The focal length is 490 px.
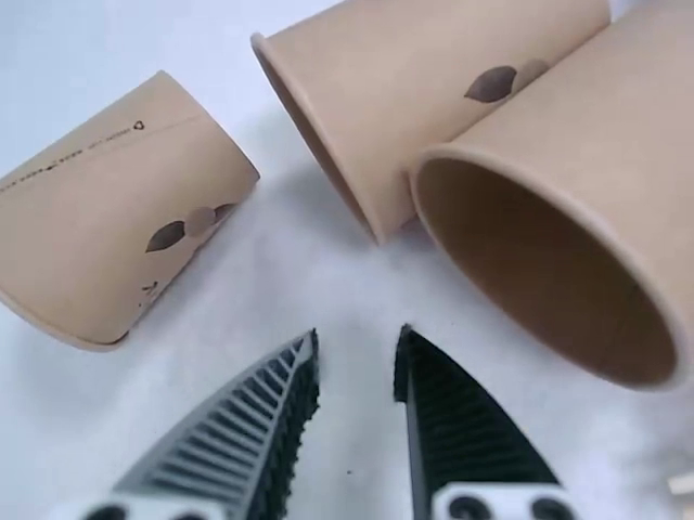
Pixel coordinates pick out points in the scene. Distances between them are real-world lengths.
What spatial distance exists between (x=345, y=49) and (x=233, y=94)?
11.0 cm

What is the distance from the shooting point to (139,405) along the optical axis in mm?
179

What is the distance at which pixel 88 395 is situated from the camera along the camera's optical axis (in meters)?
0.19

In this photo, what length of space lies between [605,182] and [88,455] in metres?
0.19

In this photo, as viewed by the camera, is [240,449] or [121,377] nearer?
[240,449]

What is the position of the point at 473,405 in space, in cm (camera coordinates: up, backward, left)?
(-3.1, -10.1, -2.8)

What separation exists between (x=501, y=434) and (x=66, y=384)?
0.17m

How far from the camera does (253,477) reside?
3.34 inches

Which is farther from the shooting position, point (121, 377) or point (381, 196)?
point (121, 377)

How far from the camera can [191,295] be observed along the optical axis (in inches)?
7.25

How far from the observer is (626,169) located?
0.273 ft

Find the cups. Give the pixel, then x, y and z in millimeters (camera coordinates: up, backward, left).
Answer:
(108, 217), at (11, -145, 67)

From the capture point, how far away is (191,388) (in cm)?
17.3

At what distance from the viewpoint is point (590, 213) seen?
0.263 ft

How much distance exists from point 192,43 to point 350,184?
154 mm

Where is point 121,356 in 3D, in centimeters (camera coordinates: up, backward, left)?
(-3.9, -18.8, 8.1)

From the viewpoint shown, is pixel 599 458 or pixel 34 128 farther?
pixel 34 128

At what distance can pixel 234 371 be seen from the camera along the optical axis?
0.17 m
